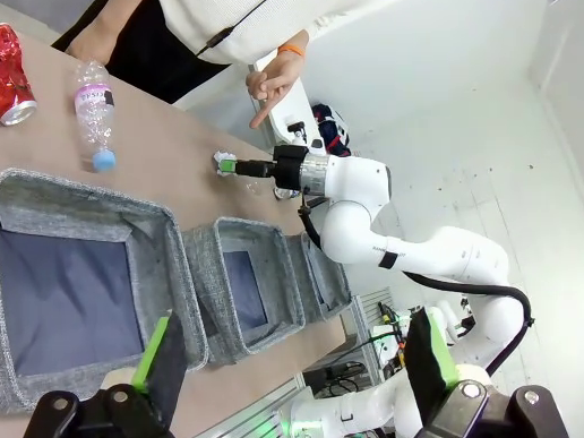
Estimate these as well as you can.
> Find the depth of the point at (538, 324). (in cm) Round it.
Maybe 318 centimeters.
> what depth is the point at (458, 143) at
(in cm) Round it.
Maybe 363 centimeters.
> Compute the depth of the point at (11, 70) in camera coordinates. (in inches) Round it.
Approximately 15 inches.
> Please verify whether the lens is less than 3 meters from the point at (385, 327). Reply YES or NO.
YES.
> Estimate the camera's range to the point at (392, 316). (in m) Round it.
Somewhere near 2.55 meters.
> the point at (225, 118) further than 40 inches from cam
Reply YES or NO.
YES.
